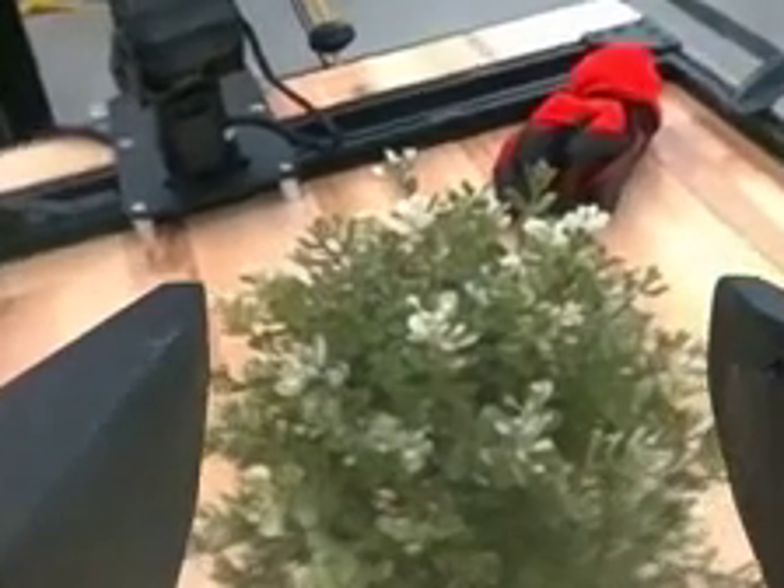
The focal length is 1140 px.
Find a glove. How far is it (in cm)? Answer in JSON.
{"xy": [572, 148], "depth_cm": 71.9}
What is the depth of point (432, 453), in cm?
32.3
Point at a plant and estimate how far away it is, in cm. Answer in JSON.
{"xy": [456, 544], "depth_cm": 32.6}
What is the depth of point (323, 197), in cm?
80.5
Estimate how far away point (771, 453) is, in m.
0.09
